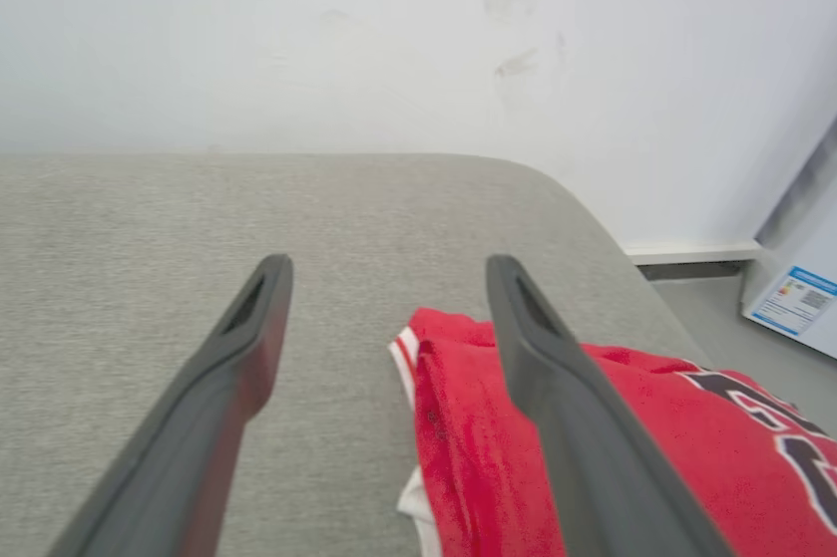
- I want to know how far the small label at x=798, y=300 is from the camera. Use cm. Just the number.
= 72.5
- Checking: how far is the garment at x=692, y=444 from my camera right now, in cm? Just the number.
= 19.1
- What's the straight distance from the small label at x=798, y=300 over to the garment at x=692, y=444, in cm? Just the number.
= 74.3
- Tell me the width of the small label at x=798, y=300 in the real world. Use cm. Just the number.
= 10.7
